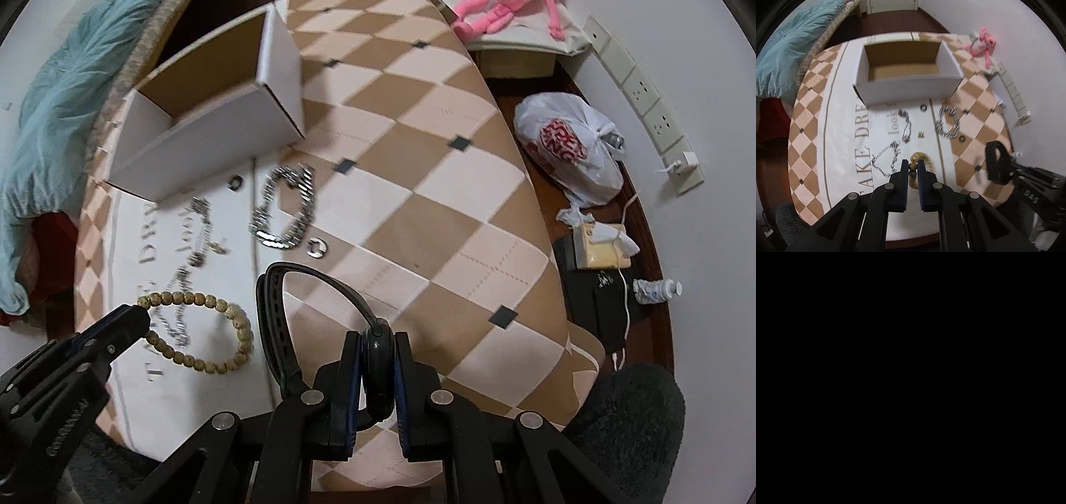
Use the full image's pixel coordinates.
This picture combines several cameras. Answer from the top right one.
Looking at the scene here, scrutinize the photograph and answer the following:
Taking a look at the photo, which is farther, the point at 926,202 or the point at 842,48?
the point at 842,48

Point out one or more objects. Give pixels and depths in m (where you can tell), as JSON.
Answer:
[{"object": "wooden bead bracelet", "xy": [913, 159]}, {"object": "teal quilt", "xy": [791, 38]}, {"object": "chunky silver bracelet", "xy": [947, 123]}, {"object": "open white cardboard box", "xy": [907, 73], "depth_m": 0.247}, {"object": "band", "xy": [995, 160]}]

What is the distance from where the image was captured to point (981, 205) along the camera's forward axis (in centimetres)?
5.1

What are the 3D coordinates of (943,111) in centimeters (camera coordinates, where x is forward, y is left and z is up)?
(22.8, -6.3, 3.9)

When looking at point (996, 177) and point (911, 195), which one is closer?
point (996, 177)

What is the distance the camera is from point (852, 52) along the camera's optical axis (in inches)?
10.53

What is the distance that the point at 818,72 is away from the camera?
0.241m

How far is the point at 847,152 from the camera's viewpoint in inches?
7.53

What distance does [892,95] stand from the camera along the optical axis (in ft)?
0.659

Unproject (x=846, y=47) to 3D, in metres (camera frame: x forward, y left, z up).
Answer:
(0.275, 0.211, 0.275)

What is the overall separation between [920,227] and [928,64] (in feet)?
1.170

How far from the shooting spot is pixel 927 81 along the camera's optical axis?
0.176m

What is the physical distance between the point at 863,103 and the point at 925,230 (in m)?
0.267

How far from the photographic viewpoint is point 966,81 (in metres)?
0.259

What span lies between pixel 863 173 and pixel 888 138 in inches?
3.03

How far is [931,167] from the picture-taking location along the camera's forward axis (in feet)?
0.646

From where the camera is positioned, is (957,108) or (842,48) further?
(842,48)

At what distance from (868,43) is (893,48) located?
156 millimetres
